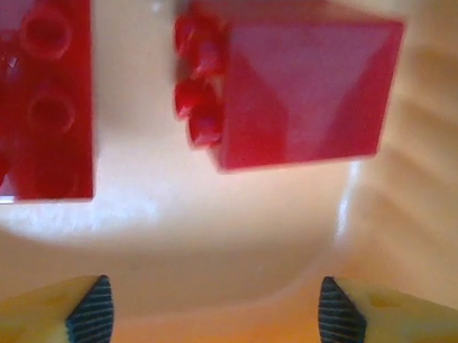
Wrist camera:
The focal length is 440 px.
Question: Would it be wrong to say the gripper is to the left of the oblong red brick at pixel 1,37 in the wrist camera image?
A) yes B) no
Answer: A

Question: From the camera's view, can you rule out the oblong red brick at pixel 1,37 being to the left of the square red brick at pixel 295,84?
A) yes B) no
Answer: B

